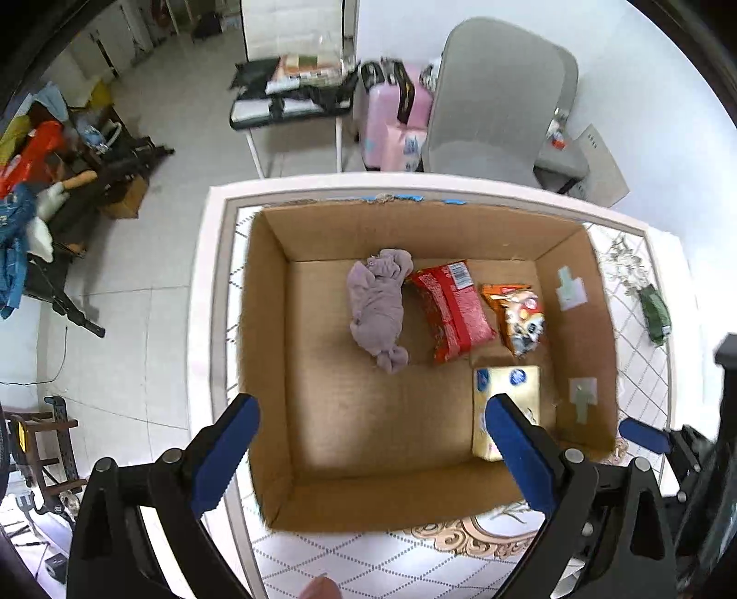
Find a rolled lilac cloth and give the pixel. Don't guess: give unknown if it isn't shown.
column 380, row 304

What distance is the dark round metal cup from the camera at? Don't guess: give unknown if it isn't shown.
unknown

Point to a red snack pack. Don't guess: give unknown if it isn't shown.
column 454, row 314

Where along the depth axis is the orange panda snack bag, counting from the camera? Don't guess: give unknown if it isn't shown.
about 25.9 cm

